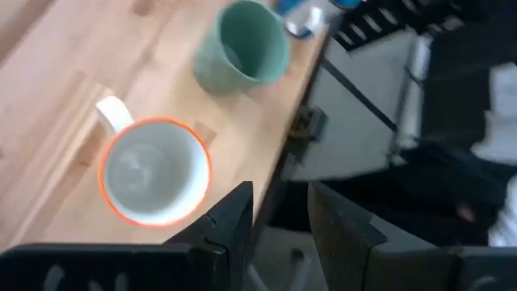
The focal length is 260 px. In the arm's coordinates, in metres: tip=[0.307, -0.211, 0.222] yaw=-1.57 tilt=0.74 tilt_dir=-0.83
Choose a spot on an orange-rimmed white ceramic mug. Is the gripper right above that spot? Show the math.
Orange-rimmed white ceramic mug: pixel (153, 171)
Where the gripper would land: (162, 185)
Offset right in the picture ~ -0.007 m
Offset up in the picture ~ 0.015 m
Picture right, in the arm's axes = (cos(yaw), sin(yaw)) = (cos(-1.57), sin(-1.57)) = (0.001, -1.000)
Picture up, in the arm's axes = (-sin(yaw), cos(yaw)) = (1.000, 0.001)
Move = offset right * picture right + offset up * picture up = -0.007 * (0.001, -1.000) + 0.015 * (1.000, 0.001) = (0.015, 0.007) m
Target = tip + move = (0.307, -0.211) + (0.015, 0.007) = (0.322, -0.204) m
Distance to move = sqrt(0.015**2 + 0.007**2) = 0.017 m
Lined up (within 0.02 m)? 0.017 < 0.02, so yes
